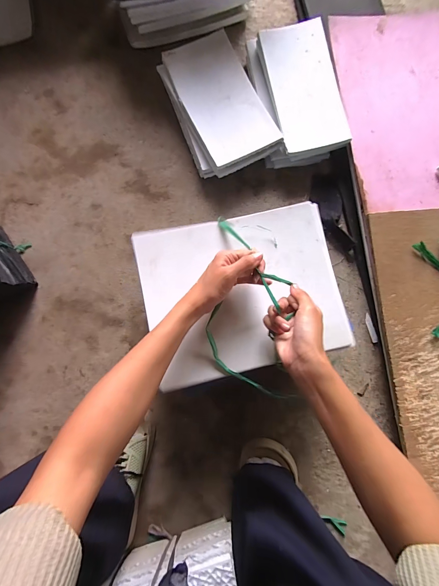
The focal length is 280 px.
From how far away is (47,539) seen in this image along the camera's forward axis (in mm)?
181

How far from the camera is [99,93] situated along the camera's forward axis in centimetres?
65.9

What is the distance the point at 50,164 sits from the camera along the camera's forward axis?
24.64 inches

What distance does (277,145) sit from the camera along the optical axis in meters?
0.59

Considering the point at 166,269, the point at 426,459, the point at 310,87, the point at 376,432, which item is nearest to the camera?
the point at 376,432

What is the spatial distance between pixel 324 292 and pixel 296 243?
8.5 centimetres

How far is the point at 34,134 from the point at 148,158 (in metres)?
0.26

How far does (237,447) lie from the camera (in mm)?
539

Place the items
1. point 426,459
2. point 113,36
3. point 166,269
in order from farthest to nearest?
1. point 113,36
2. point 426,459
3. point 166,269

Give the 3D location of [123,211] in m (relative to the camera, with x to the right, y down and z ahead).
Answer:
(-0.209, -0.178, 0.610)

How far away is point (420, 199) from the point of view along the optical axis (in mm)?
569

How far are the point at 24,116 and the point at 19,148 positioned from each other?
0.260 ft

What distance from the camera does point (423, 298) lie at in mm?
531

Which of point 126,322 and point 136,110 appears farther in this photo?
point 136,110

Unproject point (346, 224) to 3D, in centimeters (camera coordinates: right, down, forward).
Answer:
(27.7, -14.9, 60.9)

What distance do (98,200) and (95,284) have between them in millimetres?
187

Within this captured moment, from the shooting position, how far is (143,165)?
0.63 meters

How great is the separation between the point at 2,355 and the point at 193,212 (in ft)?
1.55

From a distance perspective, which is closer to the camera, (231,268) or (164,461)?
(231,268)

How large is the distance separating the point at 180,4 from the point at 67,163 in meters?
0.44

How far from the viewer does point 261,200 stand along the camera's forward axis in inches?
24.42

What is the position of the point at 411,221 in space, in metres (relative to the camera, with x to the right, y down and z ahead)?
(0.382, -0.142, 0.556)

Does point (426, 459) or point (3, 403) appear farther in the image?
point (3, 403)
